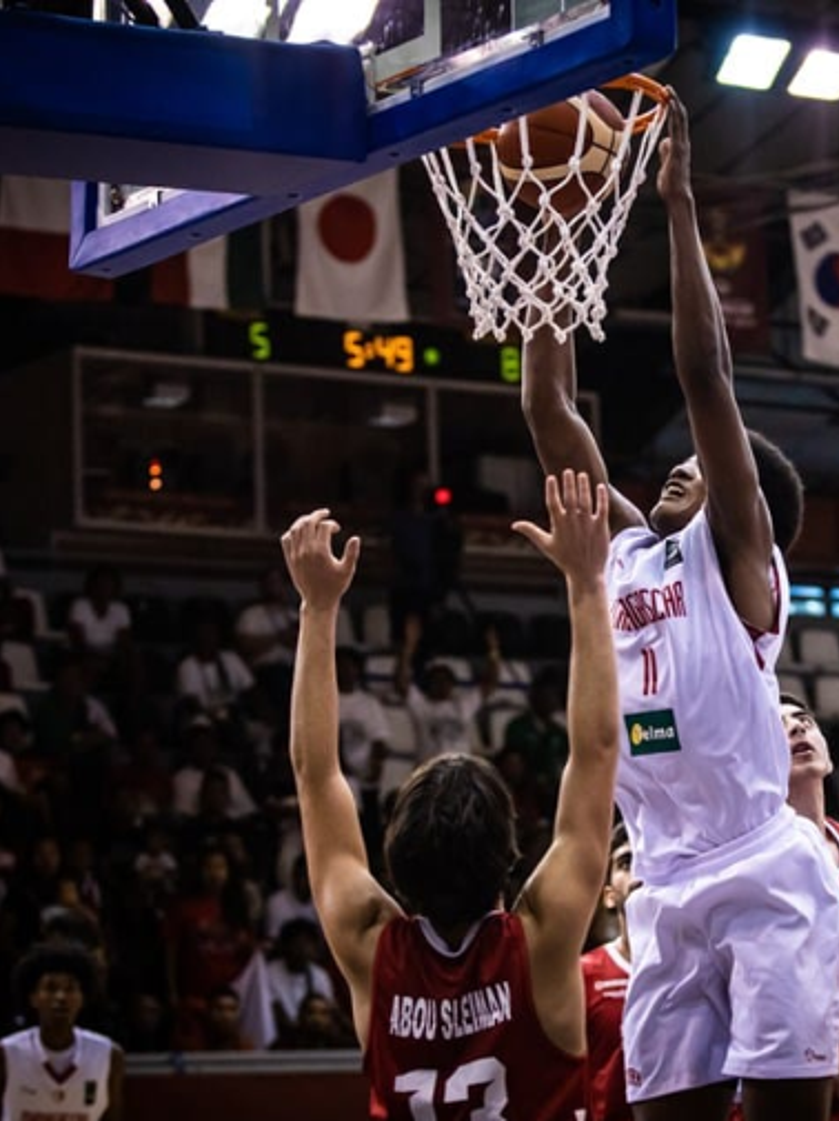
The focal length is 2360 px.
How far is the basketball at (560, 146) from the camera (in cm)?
548.4
